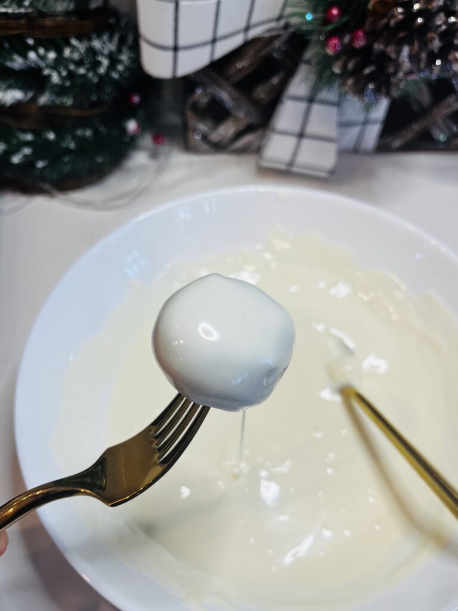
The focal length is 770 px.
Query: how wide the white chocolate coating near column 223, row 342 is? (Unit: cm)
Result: 3.8 cm.
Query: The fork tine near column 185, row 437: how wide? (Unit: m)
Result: 0.003 m.
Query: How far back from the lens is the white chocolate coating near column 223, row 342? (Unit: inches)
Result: 8.3 in.
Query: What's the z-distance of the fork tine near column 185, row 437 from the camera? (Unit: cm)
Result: 22.5 cm.
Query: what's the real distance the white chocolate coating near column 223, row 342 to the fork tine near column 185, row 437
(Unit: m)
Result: 0.034 m.
